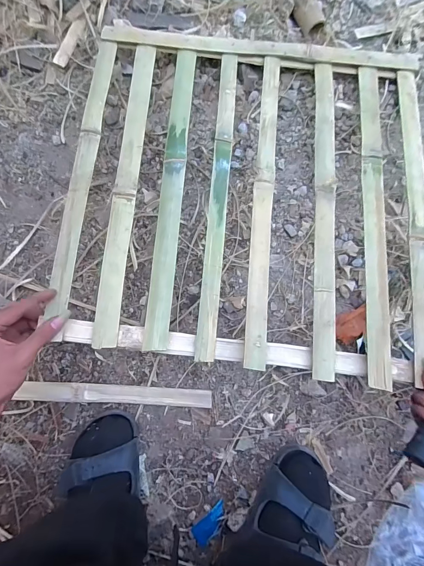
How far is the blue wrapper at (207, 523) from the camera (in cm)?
47.1
